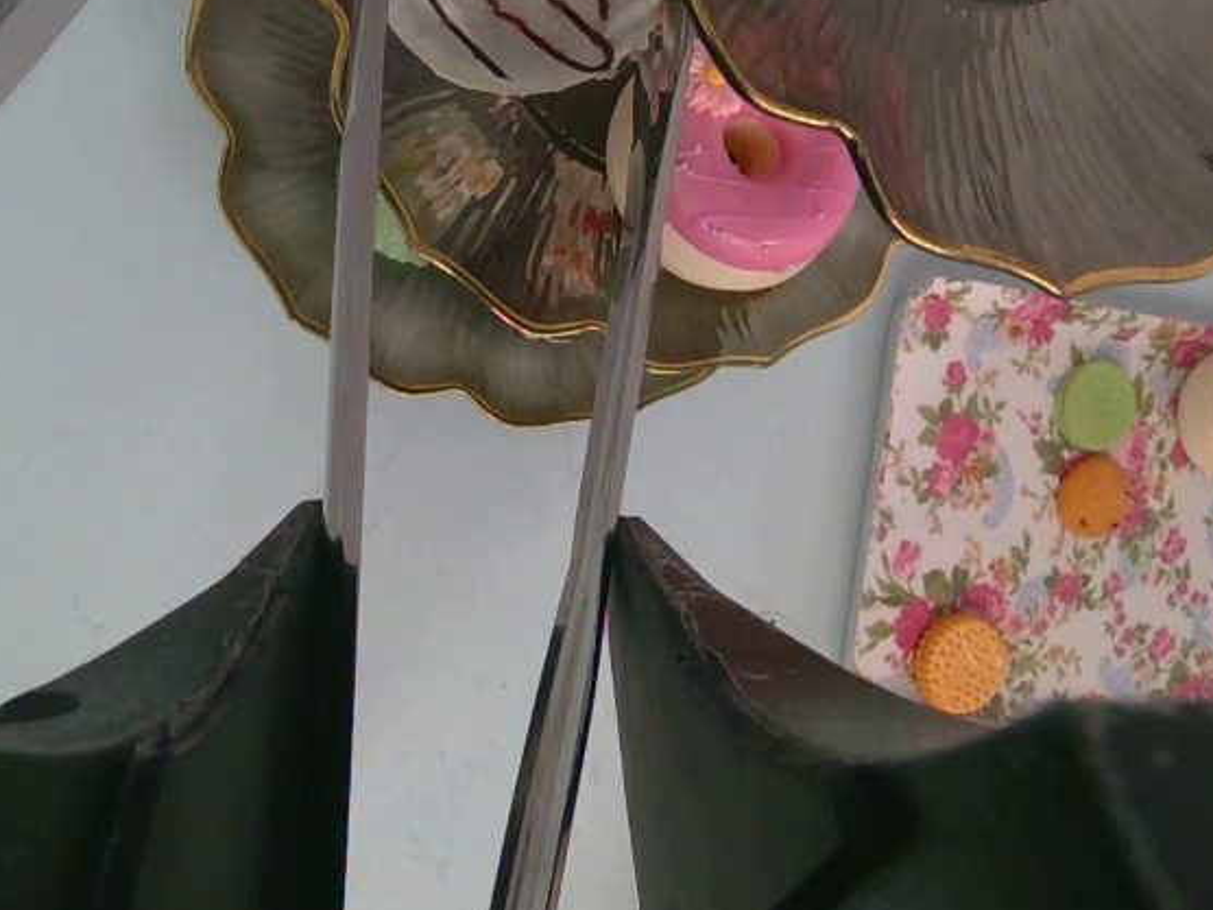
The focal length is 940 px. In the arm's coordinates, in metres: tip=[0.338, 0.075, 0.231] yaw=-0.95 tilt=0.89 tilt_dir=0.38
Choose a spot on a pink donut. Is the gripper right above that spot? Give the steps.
Pink donut: pixel (769, 184)
Where the gripper would land: (319, 450)
Offset right in the picture ≈ 0.097 m
Offset up in the picture ≈ 0.076 m
Picture right, in the arm's axes = (cos(yaw), sin(yaw)) = (cos(-0.95), sin(-0.95)) = (0.582, -0.813)
Picture up, in the arm's axes = (-sin(yaw), cos(yaw)) = (0.813, 0.582)
Move = offset right * picture right + offset up * picture up = 0.097 * (0.582, -0.813) + 0.076 * (0.813, 0.582) = (0.118, -0.035) m
Target = tip + move = (0.338, 0.075) + (0.118, -0.035) = (0.456, 0.040) m
Length of the move = sqrt(0.118^2 + (-0.035)^2) = 0.123 m
Lined up (within 0.02 m)? 0.123 >= 0.02, so no
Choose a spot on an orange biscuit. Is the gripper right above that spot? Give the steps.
Orange biscuit: pixel (961, 664)
Where the gripper would land: (319, 450)
Offset right in the picture ≈ 0.301 m
Offset up in the picture ≈ -0.107 m
Picture right, in the arm's axes = (cos(yaw), sin(yaw)) = (cos(-0.95), sin(-0.95)) = (0.582, -0.813)
Picture up, in the arm's axes = (-sin(yaw), cos(yaw)) = (0.813, 0.582)
Move = offset right * picture right + offset up * picture up = 0.301 * (0.582, -0.813) + (-0.107) * (0.813, 0.582) = (0.088, -0.307) m
Target = tip + move = (0.338, 0.075) + (0.088, -0.307) = (0.426, -0.232) m
Length of the move = sqrt(0.088^2 + (-0.307)^2) = 0.319 m
Lined up (within 0.02 m)? 0.319 >= 0.02, so no
